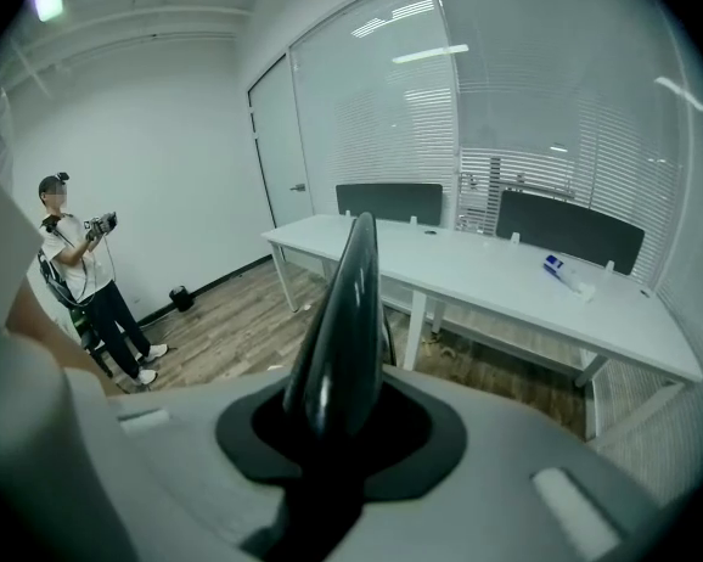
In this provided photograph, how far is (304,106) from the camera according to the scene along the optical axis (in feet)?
3.711

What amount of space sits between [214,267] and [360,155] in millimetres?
2192

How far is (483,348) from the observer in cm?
110.0

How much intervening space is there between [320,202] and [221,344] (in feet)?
5.025

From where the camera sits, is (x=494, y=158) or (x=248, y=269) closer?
(x=494, y=158)

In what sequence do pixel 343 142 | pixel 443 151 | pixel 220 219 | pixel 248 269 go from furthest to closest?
pixel 248 269
pixel 220 219
pixel 343 142
pixel 443 151

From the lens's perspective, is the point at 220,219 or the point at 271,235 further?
the point at 220,219

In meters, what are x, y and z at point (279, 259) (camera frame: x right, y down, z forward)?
(-0.569, -0.166, 1.370)

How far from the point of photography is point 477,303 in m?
0.477

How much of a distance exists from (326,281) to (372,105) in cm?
167.4

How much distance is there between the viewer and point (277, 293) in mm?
1914

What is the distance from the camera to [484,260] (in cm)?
63.4

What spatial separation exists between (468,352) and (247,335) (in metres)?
1.737

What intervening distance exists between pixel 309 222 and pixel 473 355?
156.2cm

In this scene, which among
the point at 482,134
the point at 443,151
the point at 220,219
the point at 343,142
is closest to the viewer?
the point at 482,134

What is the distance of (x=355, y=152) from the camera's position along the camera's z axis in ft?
3.611

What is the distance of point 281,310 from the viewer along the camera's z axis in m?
1.672

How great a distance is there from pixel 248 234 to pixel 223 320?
1208 millimetres

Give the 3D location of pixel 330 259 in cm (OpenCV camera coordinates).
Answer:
(-10.0, -10.0, 85.4)

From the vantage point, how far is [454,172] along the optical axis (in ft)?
2.625

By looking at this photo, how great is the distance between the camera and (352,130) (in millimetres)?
1029

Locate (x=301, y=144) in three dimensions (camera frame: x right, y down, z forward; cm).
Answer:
(-44.4, -121.6, 135.3)

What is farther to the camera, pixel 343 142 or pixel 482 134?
pixel 343 142
